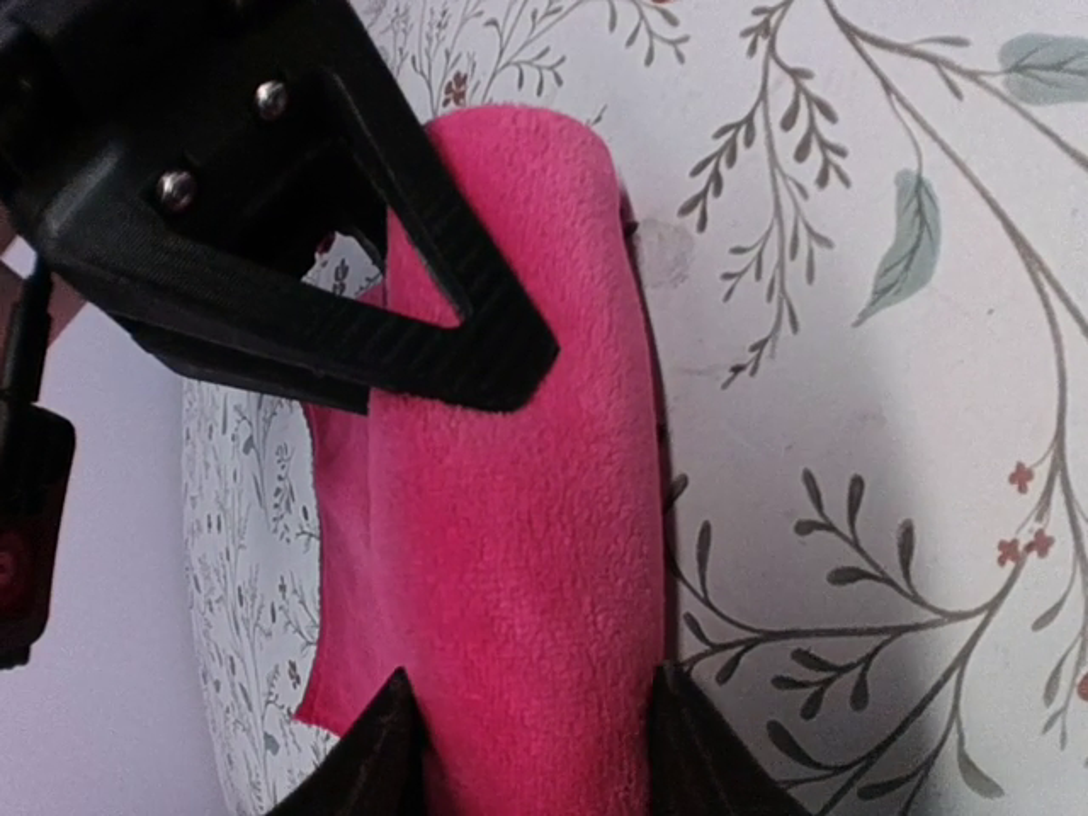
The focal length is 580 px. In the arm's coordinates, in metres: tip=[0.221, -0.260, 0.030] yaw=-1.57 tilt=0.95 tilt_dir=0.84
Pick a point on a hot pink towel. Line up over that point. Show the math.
Hot pink towel: pixel (493, 560)
Where the gripper would land: (541, 692)
Offset right in the image ~ 0.006 m, after correcting for the viewing angle (in raw pixels, the point is left of the landing spot)
Offset up in the image ~ 0.027 m
Image right, in the arm's axes = (cos(yaw), sin(yaw)) = (cos(-1.57), sin(-1.57)) = (0.001, -1.000)
Image up, in the arm's axes = (-sin(yaw), cos(yaw)) = (1.000, 0.001)
Move = offset right * image right + offset up * image up = 0.006 * (0.001, -1.000) + 0.027 * (1.000, 0.001) = (0.027, -0.006) m
New position = tip + move = (0.221, -0.260) + (0.027, -0.006) = (0.248, -0.266) m
Distance to move = sqrt(0.027**2 + (-0.006)**2) = 0.028 m
Lined up already (within 0.02 m)? 0.028 >= 0.02, so no
